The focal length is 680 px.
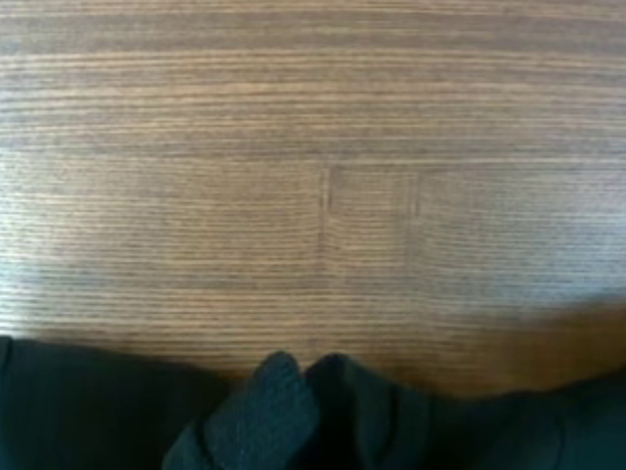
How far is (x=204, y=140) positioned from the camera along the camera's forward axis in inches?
10.44

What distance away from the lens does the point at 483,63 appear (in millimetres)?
289

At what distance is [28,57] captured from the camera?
25.3 centimetres

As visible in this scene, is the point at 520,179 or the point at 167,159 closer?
the point at 167,159

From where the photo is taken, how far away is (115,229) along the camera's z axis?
0.843 feet

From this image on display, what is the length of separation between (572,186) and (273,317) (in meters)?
0.14

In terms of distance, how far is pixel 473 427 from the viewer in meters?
0.27

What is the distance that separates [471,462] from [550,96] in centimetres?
15.1

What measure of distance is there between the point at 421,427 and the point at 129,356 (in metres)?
0.12

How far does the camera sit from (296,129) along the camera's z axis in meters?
0.27

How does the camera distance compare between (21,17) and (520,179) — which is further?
(520,179)

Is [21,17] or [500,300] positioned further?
[500,300]

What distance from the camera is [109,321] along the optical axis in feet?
0.84

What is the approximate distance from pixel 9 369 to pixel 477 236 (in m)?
0.19

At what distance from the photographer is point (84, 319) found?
25.3 cm

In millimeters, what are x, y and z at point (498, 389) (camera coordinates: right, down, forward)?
(75, 64, 287)

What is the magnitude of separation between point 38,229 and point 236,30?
110 mm

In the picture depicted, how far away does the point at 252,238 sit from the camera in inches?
10.55

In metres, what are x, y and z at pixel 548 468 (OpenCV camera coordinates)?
(0.091, 0.091, 0.270)

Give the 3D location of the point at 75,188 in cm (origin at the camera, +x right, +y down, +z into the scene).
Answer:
(-9.2, -1.8, 25.4)

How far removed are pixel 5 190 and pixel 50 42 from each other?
0.195ft
